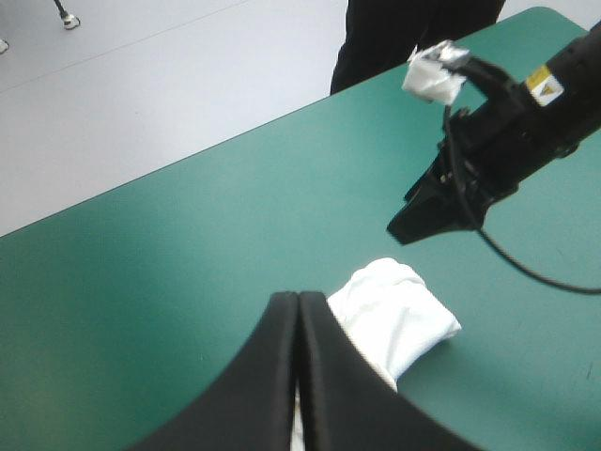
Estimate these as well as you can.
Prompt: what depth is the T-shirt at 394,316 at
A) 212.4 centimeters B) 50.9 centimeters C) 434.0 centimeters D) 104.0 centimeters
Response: B) 50.9 centimeters

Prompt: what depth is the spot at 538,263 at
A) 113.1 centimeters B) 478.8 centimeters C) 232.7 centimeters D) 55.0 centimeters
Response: D) 55.0 centimeters

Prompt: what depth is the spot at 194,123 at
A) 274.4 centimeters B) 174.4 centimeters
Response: B) 174.4 centimeters

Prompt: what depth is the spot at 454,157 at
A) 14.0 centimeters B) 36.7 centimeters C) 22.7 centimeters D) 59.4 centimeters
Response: B) 36.7 centimeters

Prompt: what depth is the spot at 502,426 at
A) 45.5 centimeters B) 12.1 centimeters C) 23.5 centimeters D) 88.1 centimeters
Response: A) 45.5 centimeters

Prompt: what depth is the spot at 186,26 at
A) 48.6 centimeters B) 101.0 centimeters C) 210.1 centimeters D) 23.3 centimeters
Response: C) 210.1 centimeters

